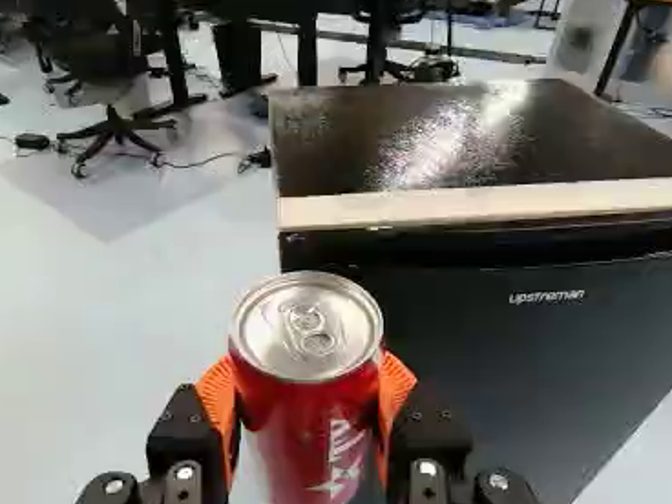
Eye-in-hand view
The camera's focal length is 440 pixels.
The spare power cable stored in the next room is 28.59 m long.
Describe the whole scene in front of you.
Your gripper with orange fingers is holding a red drink can with a silver top. Beside it is a dark, fridge-like appliance with a glossy top, standing on a pale floor. Office chairs, desk legs and cables can be seen in the background.
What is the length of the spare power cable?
28.59 m
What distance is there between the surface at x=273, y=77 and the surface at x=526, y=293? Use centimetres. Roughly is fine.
366
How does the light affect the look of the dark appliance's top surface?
Bright light reflects off it, leaving a shiny white glare.
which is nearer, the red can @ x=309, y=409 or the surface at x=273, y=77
red can @ x=309, y=409
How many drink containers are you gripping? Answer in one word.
One
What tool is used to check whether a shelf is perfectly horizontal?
A spirit level
